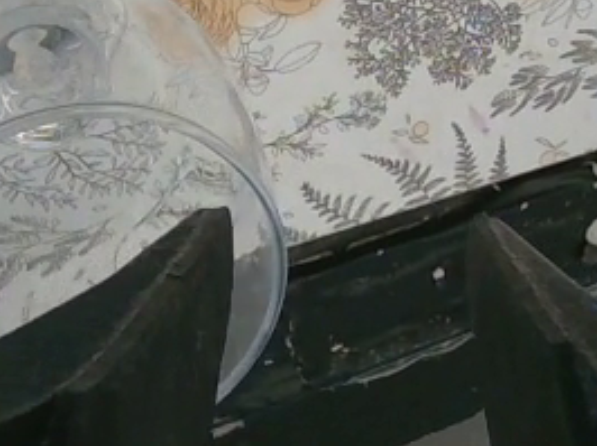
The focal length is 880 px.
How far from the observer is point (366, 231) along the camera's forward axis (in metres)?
0.399

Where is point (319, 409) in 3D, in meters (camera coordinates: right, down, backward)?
(0.011, 0.088, -0.434)

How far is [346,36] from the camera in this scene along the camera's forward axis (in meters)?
0.346

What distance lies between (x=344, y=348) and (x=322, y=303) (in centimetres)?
3.0

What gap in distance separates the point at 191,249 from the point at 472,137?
0.286 metres

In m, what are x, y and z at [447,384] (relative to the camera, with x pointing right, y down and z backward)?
(0.077, 0.082, -0.456)

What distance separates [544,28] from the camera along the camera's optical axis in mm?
374

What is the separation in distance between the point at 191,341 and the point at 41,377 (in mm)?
38

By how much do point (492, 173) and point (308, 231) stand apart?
0.091m

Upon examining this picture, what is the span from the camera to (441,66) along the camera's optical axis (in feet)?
1.204

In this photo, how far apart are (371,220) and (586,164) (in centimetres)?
11.7

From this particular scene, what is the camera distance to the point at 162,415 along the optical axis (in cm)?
10.3

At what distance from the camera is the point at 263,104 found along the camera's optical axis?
1.143 feet

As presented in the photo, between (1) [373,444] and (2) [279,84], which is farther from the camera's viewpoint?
(1) [373,444]

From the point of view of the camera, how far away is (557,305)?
9.9cm

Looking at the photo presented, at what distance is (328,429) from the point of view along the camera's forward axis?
0.443 m

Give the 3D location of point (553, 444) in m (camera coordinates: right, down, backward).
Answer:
(0.025, 0.022, -0.088)

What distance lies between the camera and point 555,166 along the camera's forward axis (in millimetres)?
420

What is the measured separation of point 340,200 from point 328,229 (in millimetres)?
14
